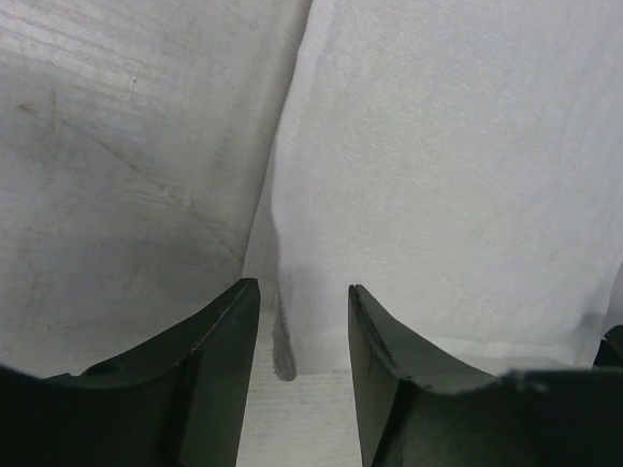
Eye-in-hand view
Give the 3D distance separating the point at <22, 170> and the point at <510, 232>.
10.2 inches

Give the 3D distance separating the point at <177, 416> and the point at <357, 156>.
5.7 inches

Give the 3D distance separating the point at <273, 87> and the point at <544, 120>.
7.3 inches

